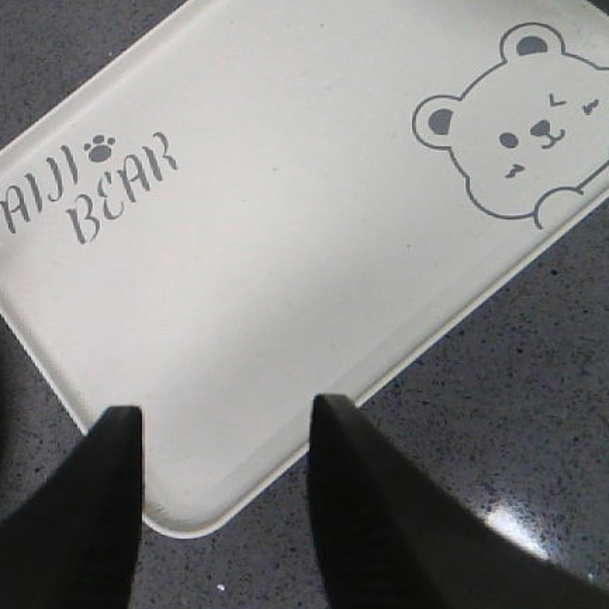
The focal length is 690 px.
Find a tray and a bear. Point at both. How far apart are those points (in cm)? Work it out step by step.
Tray: pixel (319, 163), depth ≈ 41.6 cm
Bear: pixel (536, 128), depth ≈ 39.6 cm
Offset in the image plane ≈ 12.0 cm
Depth offset = 41.6 − 39.6 = 2.0 cm
Total distance = √(offset in the image plane² + depth offset²) = √(12.0² + 2.0²) = 12.2 cm
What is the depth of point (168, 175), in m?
0.433
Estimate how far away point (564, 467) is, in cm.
34.4
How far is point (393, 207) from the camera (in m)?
0.398
